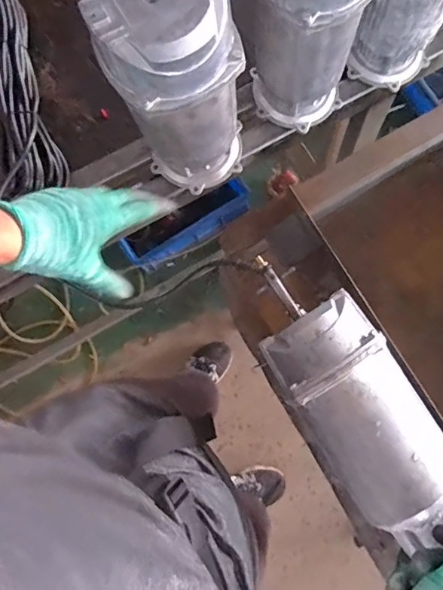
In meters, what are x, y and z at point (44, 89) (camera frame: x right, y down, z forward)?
(-0.260, -0.309, 0.699)

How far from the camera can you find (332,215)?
31.03 inches

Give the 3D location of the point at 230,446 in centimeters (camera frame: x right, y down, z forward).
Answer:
(3.4, 44.3, 140.2)

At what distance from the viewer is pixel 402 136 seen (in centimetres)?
62.6

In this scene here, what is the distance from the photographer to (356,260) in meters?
0.807

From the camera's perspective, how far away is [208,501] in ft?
1.389

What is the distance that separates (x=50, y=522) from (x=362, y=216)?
661mm

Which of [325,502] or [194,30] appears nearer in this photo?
[194,30]

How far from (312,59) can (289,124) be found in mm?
161

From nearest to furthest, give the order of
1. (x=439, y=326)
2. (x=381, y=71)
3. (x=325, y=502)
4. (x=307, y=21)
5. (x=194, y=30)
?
1. (x=194, y=30)
2. (x=307, y=21)
3. (x=381, y=71)
4. (x=439, y=326)
5. (x=325, y=502)

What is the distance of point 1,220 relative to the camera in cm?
43.0

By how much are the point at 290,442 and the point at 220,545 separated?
3.266ft

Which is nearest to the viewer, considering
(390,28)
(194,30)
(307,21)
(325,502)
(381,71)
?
(194,30)

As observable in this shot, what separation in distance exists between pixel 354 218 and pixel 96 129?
1.468 ft

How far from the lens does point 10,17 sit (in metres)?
0.667

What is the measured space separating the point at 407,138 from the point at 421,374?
1.313 feet

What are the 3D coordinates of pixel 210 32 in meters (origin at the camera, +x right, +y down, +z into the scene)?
(-0.008, -0.223, 0.377)

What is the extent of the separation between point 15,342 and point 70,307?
205 millimetres

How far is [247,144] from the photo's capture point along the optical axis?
2.149 feet

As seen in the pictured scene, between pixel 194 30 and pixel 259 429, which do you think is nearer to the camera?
pixel 194 30

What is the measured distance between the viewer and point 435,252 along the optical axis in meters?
0.769

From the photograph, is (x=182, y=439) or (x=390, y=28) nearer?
(x=182, y=439)

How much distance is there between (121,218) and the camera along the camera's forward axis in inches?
19.21
